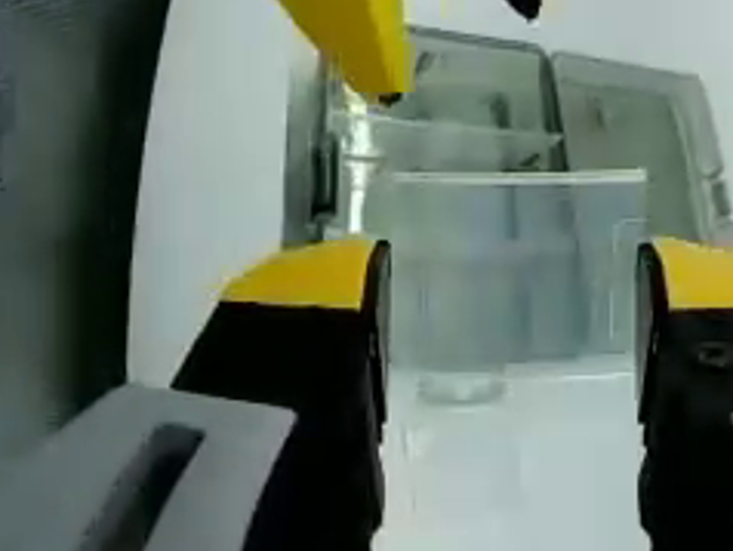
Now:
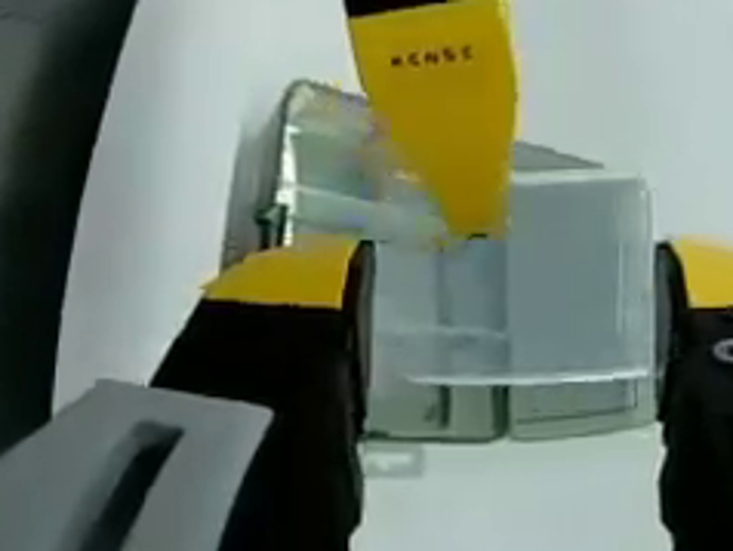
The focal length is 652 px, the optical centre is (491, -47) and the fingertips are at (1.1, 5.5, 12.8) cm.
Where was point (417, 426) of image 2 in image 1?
[494, 355]
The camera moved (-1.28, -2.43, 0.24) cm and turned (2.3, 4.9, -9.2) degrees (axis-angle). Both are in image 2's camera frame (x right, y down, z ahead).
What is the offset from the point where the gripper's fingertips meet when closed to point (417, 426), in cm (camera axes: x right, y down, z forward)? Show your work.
Match in image 1: (494, 355)
Lens distortion: too large to triangulate
Depth by eye ≈ 22.0 cm
Right of the camera ≈ -3.1 cm
Down from the camera ≈ 20.0 cm
Offset = (right, down, depth) - fingertips = (-3.1, 20.0, 22.0) - (1.1, 5.5, 12.8) = (-4.2, 14.5, 9.2) cm
Would the fingertips close on that exact spot? no
